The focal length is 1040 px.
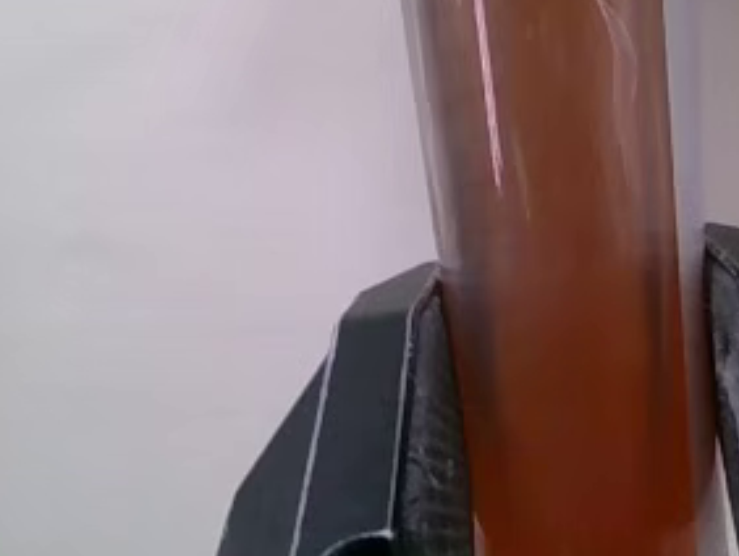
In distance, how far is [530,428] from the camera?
8.9 centimetres

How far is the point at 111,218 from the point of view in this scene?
152mm

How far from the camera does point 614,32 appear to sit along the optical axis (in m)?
0.079

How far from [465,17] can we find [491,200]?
0.015 meters

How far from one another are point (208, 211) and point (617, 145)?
0.256 feet

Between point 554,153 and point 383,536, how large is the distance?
3.4 centimetres

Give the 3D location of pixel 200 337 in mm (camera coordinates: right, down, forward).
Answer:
(-24, 8, 151)

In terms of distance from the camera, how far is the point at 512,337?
0.287 ft

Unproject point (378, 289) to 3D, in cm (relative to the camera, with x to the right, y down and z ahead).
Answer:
(0.1, 0.1, 9.5)

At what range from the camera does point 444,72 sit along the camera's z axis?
0.085m

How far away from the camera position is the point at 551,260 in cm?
8.4

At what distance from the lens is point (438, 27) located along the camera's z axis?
3.31 inches

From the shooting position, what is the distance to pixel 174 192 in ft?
0.485

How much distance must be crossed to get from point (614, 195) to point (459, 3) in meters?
0.020

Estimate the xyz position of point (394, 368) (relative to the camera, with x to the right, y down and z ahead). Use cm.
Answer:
(0.2, 0.7, 8.0)

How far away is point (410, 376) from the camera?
8.0cm
